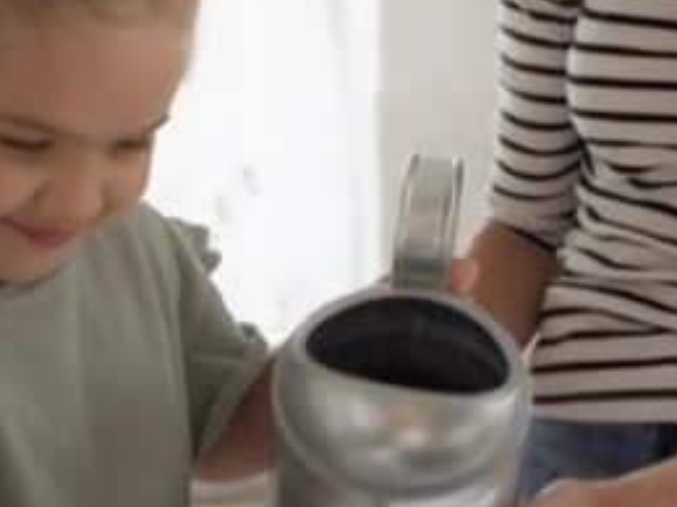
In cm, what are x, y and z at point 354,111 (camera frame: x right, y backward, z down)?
(3, -328, -23)

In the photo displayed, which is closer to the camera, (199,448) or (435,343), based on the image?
(435,343)

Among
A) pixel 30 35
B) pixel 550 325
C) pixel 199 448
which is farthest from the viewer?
pixel 550 325

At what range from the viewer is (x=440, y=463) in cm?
75

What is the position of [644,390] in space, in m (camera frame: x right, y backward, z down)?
(0.16, -1.05, 0.07)

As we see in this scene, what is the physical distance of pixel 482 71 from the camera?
129 inches

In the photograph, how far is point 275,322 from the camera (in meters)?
3.24

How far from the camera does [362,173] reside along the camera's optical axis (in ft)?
10.8

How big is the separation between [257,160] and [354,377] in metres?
2.48

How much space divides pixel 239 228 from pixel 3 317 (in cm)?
238

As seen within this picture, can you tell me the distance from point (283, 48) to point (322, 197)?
247mm

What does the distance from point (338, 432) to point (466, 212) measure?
2484 mm

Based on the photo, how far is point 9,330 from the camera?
833 millimetres

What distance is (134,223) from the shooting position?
0.94 m

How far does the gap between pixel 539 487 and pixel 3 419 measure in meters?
0.39

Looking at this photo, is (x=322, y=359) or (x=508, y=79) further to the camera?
(x=508, y=79)

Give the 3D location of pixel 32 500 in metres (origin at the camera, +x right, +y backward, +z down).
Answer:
(-0.12, -0.81, 0.10)

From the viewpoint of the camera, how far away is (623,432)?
1.06 metres

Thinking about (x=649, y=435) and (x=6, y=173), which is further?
(x=649, y=435)

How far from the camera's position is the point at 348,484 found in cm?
75

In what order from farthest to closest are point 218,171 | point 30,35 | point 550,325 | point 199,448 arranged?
point 218,171 → point 550,325 → point 199,448 → point 30,35

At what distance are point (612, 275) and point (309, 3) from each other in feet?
7.35

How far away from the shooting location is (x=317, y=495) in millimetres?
767
